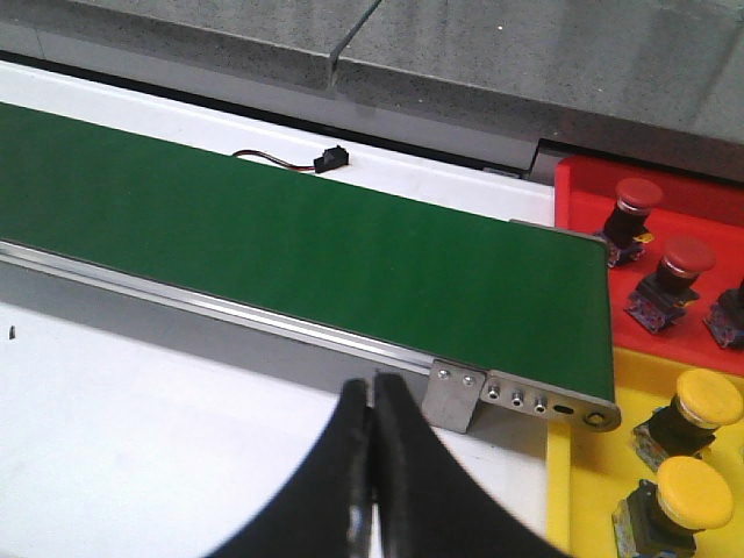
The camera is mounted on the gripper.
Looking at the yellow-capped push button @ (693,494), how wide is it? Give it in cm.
About 3.7 centimeters, judging by the image.
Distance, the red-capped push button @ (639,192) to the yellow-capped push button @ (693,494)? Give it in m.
About 0.268 meters, straight-line.
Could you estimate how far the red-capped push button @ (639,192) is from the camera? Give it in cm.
The red-capped push button @ (639,192) sits about 48.3 centimeters away.
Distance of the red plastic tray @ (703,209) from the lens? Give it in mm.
584 millimeters.
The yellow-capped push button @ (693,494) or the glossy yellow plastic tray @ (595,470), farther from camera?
Farther: the glossy yellow plastic tray
